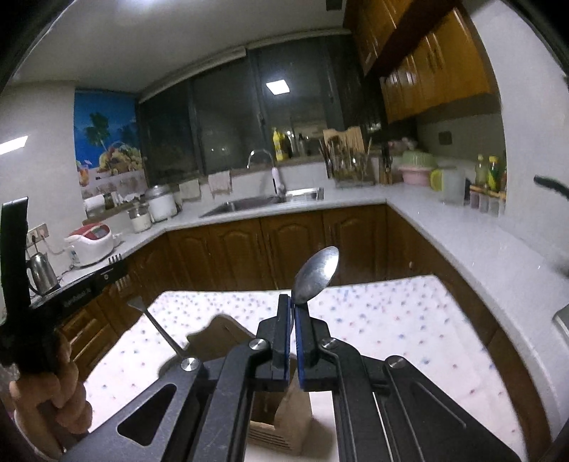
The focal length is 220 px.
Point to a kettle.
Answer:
[41,272]

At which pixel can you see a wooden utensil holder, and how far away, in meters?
[281, 423], 0.130 meters

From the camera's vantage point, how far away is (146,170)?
1909mm

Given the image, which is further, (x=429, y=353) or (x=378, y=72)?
(x=378, y=72)

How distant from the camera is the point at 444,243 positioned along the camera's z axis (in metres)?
0.493

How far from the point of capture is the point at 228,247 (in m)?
1.343

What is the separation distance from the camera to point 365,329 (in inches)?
14.53

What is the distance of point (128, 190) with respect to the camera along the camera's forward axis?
1675 millimetres

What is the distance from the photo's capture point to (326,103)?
154.7cm

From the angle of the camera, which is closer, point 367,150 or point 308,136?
point 367,150

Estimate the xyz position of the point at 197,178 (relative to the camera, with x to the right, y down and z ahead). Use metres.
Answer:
(-0.808, -0.576, 1.760)

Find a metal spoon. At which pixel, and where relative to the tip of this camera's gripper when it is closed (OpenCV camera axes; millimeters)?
[317, 275], offset (14, -19, -10)

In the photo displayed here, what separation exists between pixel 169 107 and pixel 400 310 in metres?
2.504

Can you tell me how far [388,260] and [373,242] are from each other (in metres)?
0.141

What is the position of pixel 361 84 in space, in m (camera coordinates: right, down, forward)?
(0.614, -1.355, 1.422)

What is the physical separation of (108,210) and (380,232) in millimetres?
1995

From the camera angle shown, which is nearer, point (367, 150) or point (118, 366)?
point (118, 366)

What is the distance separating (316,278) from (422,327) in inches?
13.39

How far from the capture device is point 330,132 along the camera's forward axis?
141.1 centimetres

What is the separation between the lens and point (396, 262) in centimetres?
99.6
